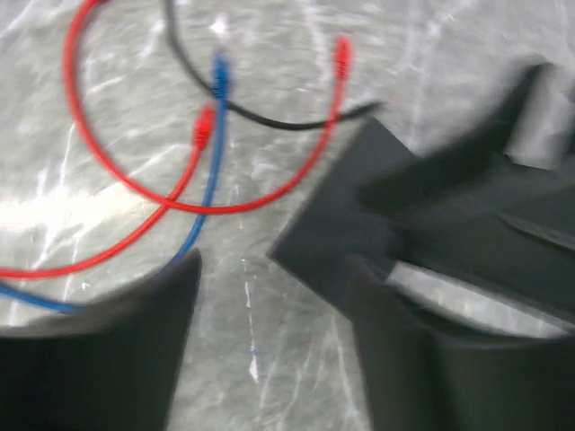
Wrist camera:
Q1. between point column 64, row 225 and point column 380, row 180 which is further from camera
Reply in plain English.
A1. Point column 64, row 225 is further.

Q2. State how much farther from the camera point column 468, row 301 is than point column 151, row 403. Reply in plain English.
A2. Point column 468, row 301 is 26.9 cm farther back.

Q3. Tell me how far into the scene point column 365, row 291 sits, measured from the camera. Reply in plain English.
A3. Somewhere near 11.2 cm.

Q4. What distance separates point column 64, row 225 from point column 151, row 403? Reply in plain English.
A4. Somewhere around 21.7 cm.

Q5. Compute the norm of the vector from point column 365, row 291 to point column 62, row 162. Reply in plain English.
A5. About 26.0 cm apart.

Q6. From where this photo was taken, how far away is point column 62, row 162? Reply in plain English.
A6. Looks like 26.8 cm.

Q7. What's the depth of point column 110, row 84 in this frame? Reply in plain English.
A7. Estimated at 28.1 cm.

